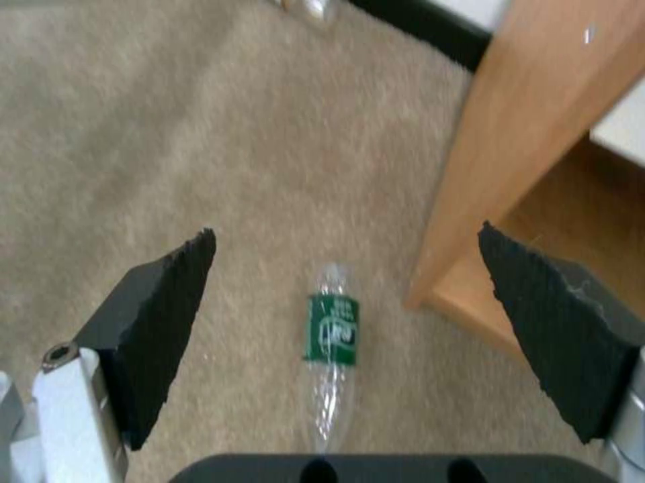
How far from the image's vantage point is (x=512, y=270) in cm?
10.7

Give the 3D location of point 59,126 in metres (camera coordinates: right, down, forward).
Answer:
(-0.363, -0.118, 0.451)

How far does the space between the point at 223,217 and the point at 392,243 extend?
231 millimetres

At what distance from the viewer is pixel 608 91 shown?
0.134 m

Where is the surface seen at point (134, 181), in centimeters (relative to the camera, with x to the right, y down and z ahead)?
(-25.5, -6.0, 44.2)

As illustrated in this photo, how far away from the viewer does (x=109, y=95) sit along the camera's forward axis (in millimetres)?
469

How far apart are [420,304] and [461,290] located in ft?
0.179

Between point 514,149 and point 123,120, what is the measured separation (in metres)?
0.483

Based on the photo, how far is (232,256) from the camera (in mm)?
432

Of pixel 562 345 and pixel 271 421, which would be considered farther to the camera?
pixel 271 421

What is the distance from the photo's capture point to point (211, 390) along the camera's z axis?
0.385 metres

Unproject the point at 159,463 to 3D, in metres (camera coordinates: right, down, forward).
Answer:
(-0.181, 0.185, 0.362)

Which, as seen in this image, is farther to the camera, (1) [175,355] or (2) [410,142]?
(2) [410,142]

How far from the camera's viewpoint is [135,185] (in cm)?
44.3

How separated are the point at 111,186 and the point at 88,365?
0.441 m

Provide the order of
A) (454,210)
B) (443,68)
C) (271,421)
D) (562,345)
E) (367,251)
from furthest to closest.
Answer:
(443,68) > (367,251) > (271,421) > (454,210) > (562,345)

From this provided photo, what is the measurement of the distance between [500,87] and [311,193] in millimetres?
246

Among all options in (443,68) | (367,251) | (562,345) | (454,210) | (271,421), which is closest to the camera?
(562,345)

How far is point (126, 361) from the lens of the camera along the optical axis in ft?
0.235

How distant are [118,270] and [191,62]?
0.264m

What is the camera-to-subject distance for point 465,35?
0.499m

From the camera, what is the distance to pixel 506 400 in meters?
0.397

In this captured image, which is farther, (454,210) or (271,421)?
(271,421)
